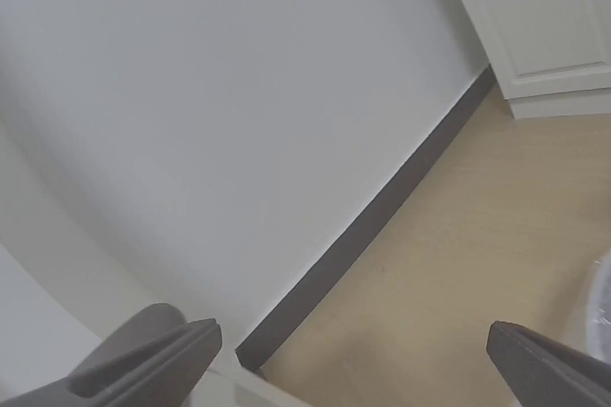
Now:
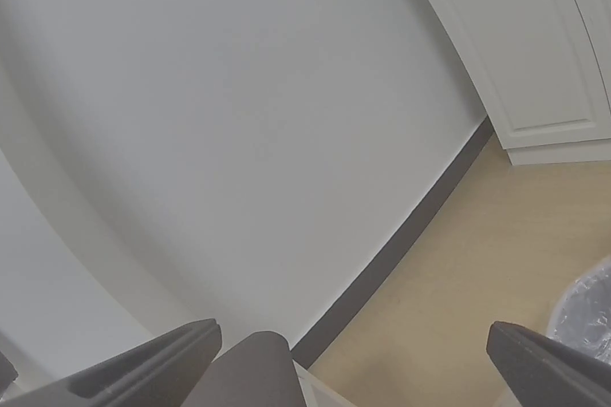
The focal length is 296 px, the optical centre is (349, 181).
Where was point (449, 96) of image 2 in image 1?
[445, 42]
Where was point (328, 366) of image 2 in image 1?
[301, 344]
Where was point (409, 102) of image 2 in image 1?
[398, 43]
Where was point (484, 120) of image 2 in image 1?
[484, 69]
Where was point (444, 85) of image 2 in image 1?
[439, 29]
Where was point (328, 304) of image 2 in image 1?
[302, 272]
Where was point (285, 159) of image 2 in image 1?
[248, 100]
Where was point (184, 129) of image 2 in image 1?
[128, 64]
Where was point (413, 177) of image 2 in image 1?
[403, 129]
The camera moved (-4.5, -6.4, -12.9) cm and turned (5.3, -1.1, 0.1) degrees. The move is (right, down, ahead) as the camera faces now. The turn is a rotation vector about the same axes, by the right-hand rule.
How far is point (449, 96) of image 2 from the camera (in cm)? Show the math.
Same point in image 1: (445, 42)
Lens distortion: too large to triangulate
Depth ≈ 116.2 cm
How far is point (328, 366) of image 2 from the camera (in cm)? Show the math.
Same point in image 1: (301, 344)
Lens distortion: too large to triangulate
Depth ≈ 76.8 cm
